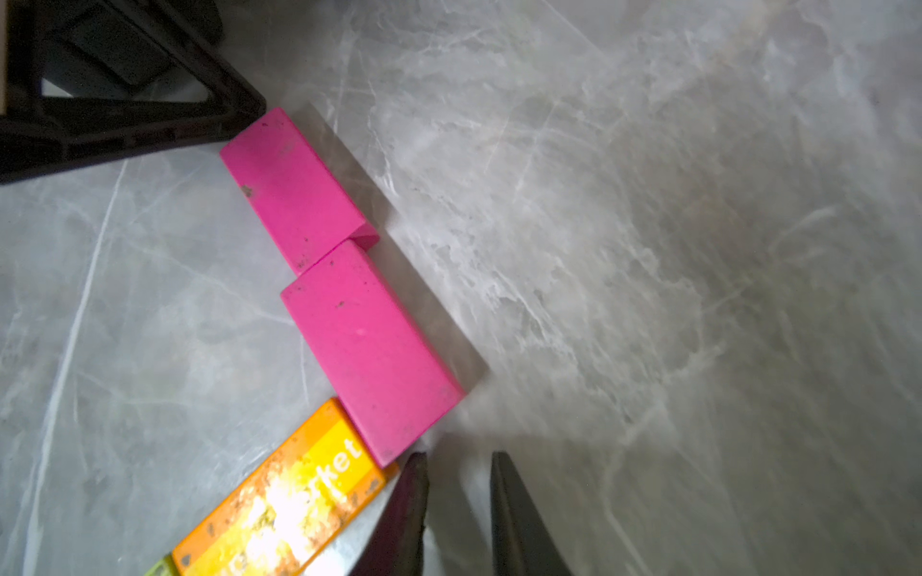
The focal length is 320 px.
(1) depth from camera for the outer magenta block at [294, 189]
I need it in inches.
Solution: 4.4 inches
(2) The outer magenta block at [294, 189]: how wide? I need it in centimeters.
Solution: 2.8 centimeters
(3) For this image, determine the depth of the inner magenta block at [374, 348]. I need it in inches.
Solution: 3.8 inches
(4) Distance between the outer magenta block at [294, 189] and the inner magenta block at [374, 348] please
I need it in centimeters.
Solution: 6.0 centimeters
